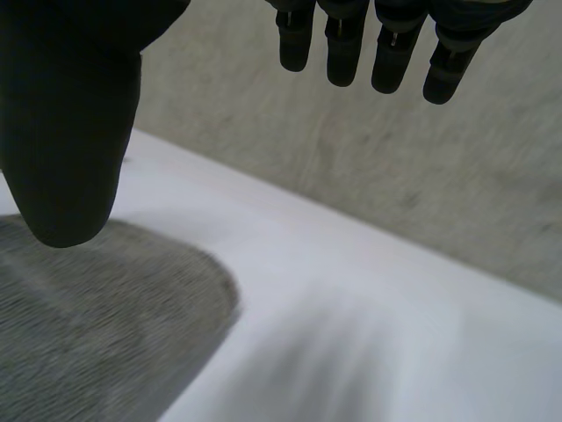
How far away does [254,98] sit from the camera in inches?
28.66

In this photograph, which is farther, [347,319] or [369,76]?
[369,76]

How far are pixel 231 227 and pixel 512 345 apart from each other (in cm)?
36.0

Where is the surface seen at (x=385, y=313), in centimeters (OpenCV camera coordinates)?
(11.6, 11.3, 37.1)

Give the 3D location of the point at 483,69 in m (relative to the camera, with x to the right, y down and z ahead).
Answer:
(0.319, -0.216, 0.531)

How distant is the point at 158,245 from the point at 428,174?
1.502ft

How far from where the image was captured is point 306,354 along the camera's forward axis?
281 mm

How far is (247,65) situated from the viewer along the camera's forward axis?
0.721 metres

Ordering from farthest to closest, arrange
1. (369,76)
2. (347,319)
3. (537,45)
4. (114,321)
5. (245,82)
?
(245,82) > (369,76) > (537,45) > (347,319) > (114,321)

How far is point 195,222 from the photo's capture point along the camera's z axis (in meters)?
0.459

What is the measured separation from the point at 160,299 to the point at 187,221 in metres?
0.172

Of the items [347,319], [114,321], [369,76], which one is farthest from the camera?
[369,76]

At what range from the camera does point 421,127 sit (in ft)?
1.931

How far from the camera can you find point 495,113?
53.5cm

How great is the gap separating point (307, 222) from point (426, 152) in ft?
0.781

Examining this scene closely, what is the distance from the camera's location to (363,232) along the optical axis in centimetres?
61.1

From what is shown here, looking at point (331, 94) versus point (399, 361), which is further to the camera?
point (331, 94)

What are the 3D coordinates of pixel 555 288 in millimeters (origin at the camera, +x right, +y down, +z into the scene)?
(438, 127, 541)

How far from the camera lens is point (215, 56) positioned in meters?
0.753

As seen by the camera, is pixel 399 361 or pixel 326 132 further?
pixel 326 132

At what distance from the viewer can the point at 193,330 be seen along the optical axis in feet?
0.905

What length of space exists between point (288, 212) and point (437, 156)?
27.0 cm

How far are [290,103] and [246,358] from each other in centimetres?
54.0
